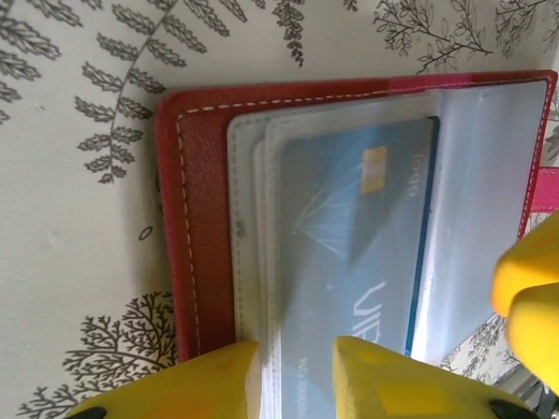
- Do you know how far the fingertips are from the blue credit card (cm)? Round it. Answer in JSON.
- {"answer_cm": 4}
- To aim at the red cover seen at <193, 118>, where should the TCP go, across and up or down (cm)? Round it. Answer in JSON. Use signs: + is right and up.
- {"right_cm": -2, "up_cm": 5}
